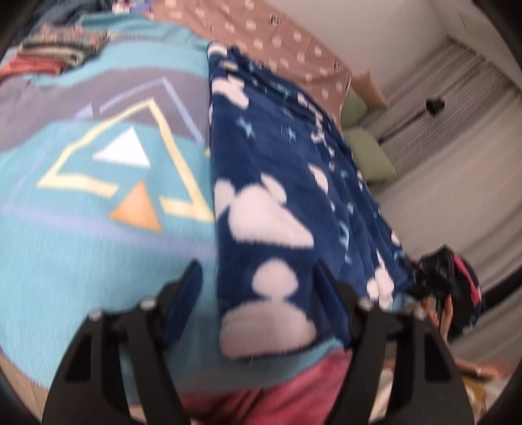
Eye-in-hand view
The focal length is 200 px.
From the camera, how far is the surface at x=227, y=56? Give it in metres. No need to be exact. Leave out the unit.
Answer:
0.27
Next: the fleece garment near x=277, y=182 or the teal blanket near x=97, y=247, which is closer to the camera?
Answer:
teal blanket
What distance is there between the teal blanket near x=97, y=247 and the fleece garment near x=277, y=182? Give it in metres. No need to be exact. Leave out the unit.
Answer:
0.14
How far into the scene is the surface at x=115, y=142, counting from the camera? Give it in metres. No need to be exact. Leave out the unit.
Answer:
0.11
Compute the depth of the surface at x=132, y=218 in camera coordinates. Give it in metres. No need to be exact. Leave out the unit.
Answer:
0.09
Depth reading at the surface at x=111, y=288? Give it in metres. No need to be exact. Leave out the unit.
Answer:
0.07
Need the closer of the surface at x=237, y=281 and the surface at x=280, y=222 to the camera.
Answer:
surface at x=237, y=281
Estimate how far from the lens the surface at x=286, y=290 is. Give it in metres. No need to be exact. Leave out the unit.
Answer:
0.11
